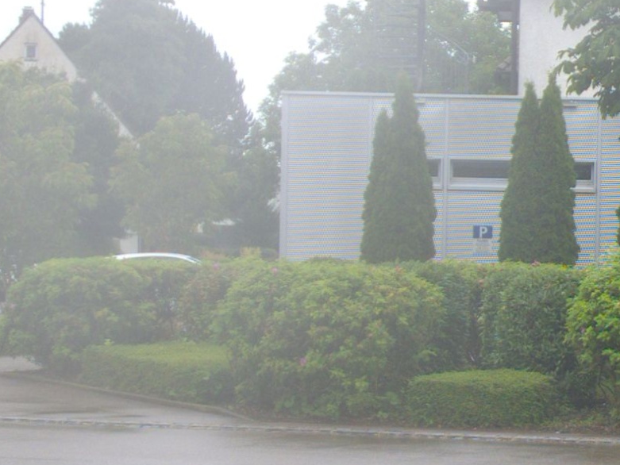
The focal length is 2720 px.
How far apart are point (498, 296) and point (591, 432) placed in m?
7.18

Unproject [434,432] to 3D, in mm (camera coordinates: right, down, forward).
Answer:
(1239, 1989, 27083)

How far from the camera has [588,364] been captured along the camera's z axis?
2931cm

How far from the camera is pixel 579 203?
131ft

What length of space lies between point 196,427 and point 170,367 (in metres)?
3.60

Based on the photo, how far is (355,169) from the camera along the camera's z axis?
141 feet

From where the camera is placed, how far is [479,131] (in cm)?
4272

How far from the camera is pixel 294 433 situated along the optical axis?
27.3 m

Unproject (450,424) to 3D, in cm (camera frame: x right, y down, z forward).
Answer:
(145, 198, 2808)

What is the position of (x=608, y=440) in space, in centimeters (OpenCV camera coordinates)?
(290, 200, 2630)

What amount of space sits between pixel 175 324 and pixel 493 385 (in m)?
7.91

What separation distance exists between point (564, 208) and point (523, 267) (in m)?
4.84

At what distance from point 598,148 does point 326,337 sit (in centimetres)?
1439

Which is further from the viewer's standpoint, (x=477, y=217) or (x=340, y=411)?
(x=477, y=217)

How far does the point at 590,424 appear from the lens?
28.0 m

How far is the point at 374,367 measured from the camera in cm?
2853

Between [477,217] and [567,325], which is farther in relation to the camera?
[477,217]

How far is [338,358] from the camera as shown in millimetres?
28579

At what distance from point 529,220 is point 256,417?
38.3ft

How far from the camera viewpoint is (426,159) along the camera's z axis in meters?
39.7
